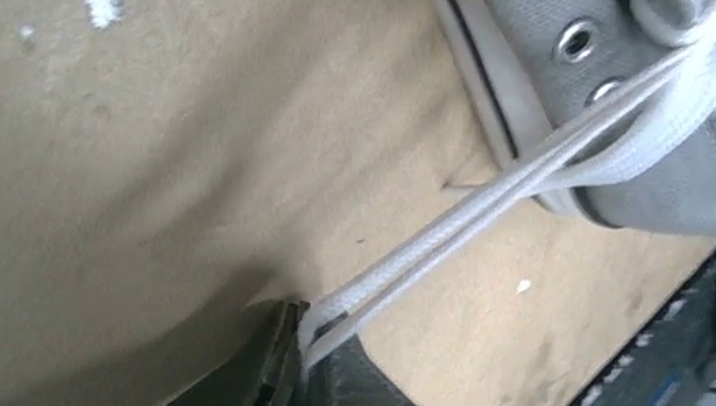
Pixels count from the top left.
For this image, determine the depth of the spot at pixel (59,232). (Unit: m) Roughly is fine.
0.11 metres
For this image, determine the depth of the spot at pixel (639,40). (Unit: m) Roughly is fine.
0.11 metres
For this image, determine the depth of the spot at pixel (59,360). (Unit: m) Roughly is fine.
0.12 metres
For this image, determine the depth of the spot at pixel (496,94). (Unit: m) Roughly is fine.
0.15 metres
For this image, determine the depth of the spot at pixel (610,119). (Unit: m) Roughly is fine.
0.11 metres
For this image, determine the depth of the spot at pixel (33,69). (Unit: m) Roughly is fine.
0.10 metres
